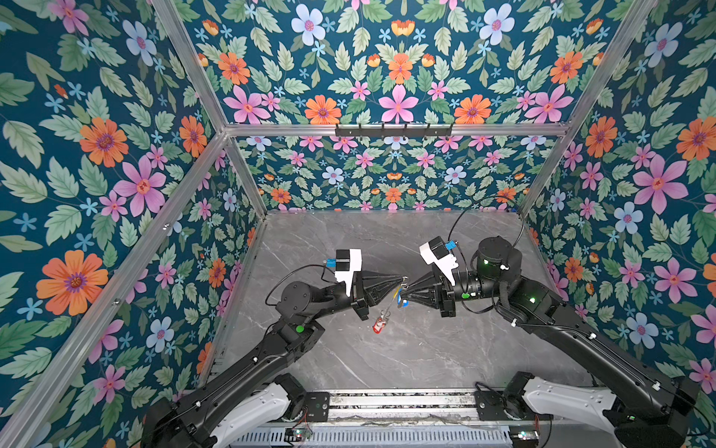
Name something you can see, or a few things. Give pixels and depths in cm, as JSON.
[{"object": "aluminium base rail", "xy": [346, 407], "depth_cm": 76.7}]
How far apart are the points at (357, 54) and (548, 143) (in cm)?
74.8
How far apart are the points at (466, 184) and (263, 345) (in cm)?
98.2
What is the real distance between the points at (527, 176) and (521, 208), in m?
0.168
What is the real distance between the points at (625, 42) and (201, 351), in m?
1.527
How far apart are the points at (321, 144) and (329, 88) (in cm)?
21.0
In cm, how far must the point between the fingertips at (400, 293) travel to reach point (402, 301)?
2.2
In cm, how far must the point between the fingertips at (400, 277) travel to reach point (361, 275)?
7.8
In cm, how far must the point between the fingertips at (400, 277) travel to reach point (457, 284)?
10.9
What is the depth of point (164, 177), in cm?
72.1
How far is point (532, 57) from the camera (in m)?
0.790
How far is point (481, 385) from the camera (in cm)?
77.8
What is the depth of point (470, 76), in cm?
83.4
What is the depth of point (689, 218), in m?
0.603
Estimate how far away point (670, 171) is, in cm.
64.1
